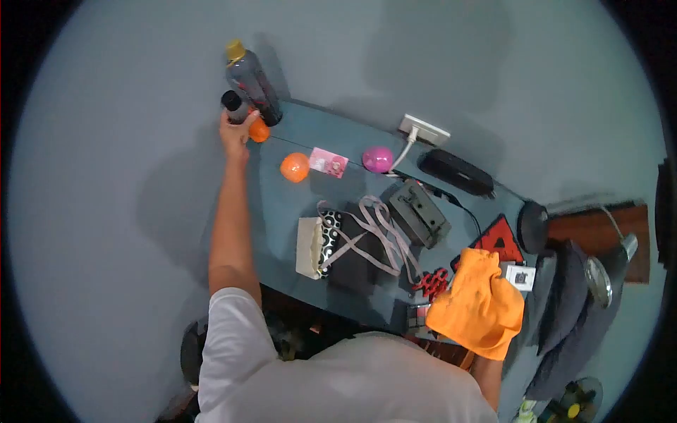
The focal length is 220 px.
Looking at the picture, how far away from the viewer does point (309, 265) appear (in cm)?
43.1

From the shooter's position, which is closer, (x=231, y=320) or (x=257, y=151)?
(x=231, y=320)

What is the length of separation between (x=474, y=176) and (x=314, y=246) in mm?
424

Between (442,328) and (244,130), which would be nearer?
(442,328)

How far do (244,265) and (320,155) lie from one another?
32.5 centimetres

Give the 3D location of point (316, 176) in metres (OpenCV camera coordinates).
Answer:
(-0.060, -0.089, 0.523)

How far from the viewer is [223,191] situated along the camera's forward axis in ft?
1.148

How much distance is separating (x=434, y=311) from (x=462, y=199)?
0.352m

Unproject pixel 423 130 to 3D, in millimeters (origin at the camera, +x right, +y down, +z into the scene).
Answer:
(204, -206, 488)

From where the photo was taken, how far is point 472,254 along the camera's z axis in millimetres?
278

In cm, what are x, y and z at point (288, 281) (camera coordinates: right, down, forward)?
(-12.8, 16.5, 49.9)

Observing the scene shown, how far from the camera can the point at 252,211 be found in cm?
51.4

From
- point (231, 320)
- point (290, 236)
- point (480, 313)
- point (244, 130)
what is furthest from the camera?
point (290, 236)

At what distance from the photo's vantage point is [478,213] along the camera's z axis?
544mm

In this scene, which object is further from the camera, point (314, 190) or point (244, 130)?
point (314, 190)

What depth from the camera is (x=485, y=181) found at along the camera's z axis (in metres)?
0.465

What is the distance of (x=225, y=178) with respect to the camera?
1.165ft

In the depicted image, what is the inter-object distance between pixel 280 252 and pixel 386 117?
1.416 feet

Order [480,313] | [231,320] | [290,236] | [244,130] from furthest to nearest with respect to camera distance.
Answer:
[290,236], [244,130], [480,313], [231,320]

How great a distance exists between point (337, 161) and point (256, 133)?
22.0 centimetres

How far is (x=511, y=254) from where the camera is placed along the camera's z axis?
0.497 m

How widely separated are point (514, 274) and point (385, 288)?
340mm

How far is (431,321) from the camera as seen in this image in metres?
0.303
